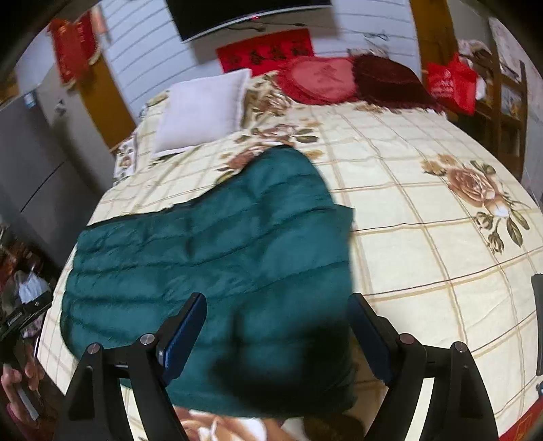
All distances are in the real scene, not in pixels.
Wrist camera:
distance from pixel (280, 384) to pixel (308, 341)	0.038 meters
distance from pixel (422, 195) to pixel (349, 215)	0.174 meters
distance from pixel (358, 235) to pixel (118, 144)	1.570 meters
